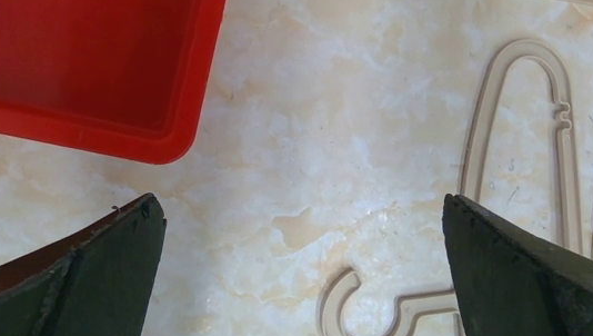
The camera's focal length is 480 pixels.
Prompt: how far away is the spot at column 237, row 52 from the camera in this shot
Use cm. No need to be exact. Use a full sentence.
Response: In this image, the depth of the spot at column 237, row 52 is roughly 35 centimeters.

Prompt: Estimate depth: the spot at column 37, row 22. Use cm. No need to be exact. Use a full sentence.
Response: The camera sees the spot at column 37, row 22 at a depth of 32 centimeters.

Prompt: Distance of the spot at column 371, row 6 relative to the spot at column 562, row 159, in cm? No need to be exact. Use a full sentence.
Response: distance from the spot at column 562, row 159 to the spot at column 371, row 6 is roughly 21 centimeters

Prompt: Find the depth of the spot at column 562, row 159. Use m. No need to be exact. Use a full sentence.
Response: Seen from the camera, the spot at column 562, row 159 lies at a depth of 0.41 meters.

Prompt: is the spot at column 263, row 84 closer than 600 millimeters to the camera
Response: yes

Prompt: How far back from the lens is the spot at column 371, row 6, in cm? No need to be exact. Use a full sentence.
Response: In this image, the depth of the spot at column 371, row 6 is roughly 37 centimeters.

